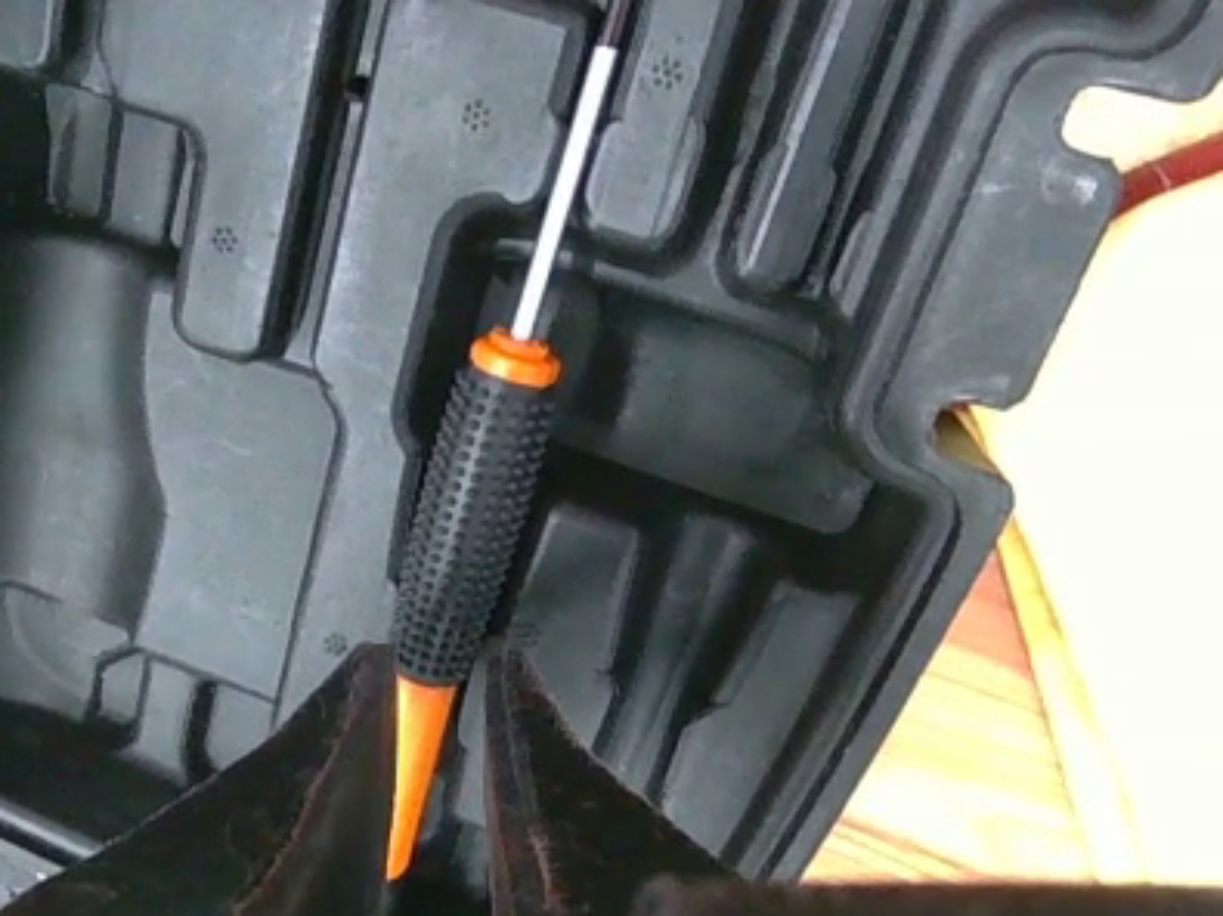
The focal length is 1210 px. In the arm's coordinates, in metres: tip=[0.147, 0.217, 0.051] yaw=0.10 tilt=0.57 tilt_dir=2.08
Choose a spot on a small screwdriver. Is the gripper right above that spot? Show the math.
Small screwdriver: at (481, 471)
Where the gripper would land: (456, 651)
Error right in the picture ≈ 0.002 m
Error up in the picture ≈ 0.025 m
Picture right, in the arm's axes = (cos(yaw), sin(yaw)) = (cos(0.10), sin(0.10)) = (0.995, 0.100)
Picture up, in the arm's axes = (-sin(yaw), cos(yaw)) = (-0.100, 0.995)
Move = error right * picture right + error up * picture up = 0.002 * (0.995, 0.100) + 0.025 * (-0.100, 0.995) = (-0.001, 0.025) m
New position = tip + move = (0.147, 0.217) + (-0.001, 0.025) = (0.146, 0.242) m
Length of the move = sqrt((-0.001)^2 + 0.025^2) = 0.025 m
Lined up (within 0.02 m)? 0.025 >= 0.02, so no
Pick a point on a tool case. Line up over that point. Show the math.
Tool case: at (26, 177)
Where the gripper would land: (456, 651)
Error right in the picture ≈ -0.069 m
Error up in the picture ≈ 0.057 m
Picture right, in the arm's axes = (cos(yaw), sin(yaw)) = (cos(0.10), sin(0.10)) = (0.995, 0.100)
Picture up, in the arm's axes = (-sin(yaw), cos(yaw)) = (-0.100, 0.995)
Move = error right * picture right + error up * picture up = -0.069 * (0.995, 0.100) + 0.057 * (-0.100, 0.995) = (-0.074, 0.050) m
New position = tip + move = (0.147, 0.217) + (-0.074, 0.050) = (0.073, 0.267) m
Length of the move = sqrt((-0.074)^2 + 0.050^2) = 0.089 m
Lined up already (within 0.02 m)? 0.089 >= 0.02, so no
